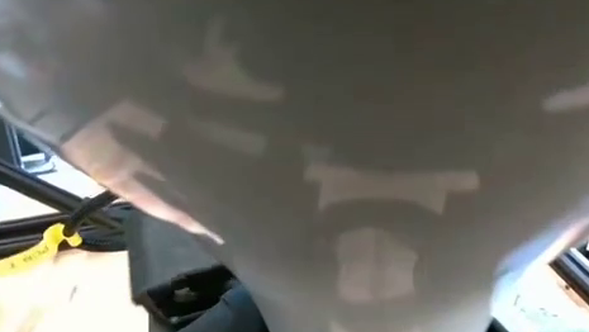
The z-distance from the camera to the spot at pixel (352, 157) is 0.048 meters.
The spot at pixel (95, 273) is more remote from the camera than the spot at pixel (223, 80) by 0.415 meters.
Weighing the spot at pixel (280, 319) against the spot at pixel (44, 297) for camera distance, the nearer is the spot at pixel (280, 319).
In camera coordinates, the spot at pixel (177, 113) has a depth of 0.049 meters.
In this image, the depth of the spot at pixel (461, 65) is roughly 0.042 meters.
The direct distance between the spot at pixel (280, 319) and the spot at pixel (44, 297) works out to 0.474 meters.
